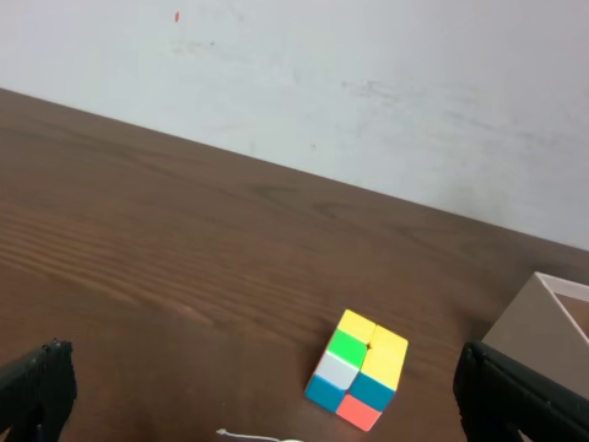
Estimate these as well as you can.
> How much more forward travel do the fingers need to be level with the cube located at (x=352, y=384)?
about 116 millimeters
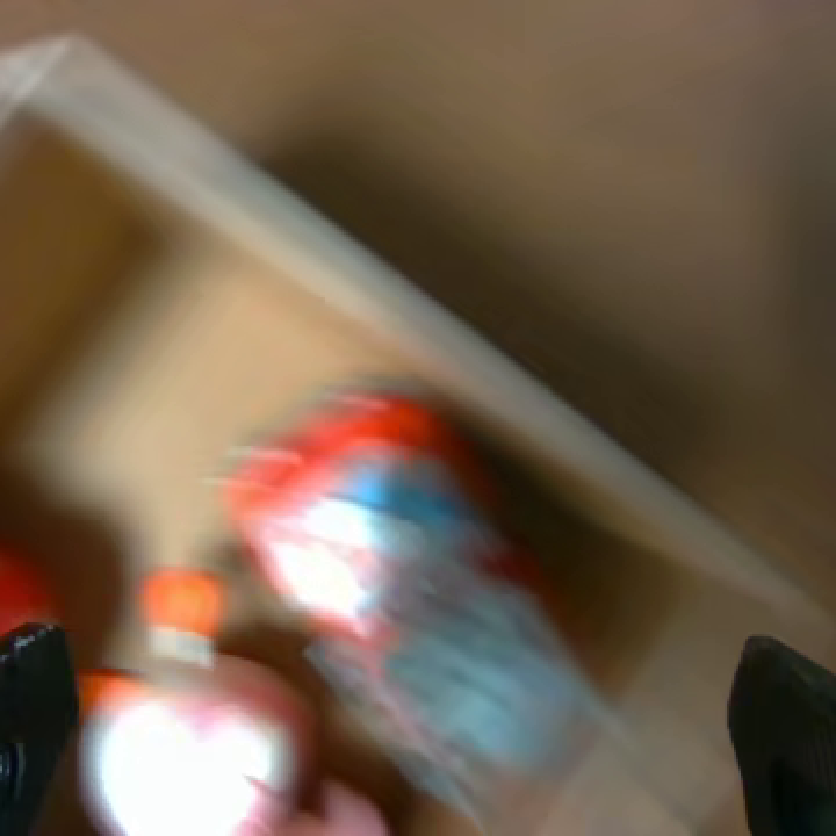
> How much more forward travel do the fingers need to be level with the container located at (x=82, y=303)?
about 150 millimeters
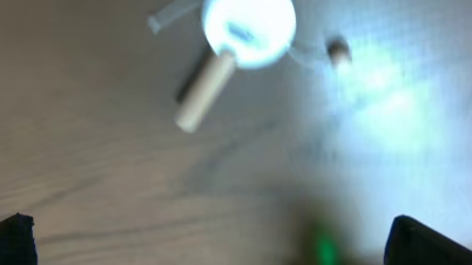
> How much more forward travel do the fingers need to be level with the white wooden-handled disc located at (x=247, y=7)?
about 134 millimeters
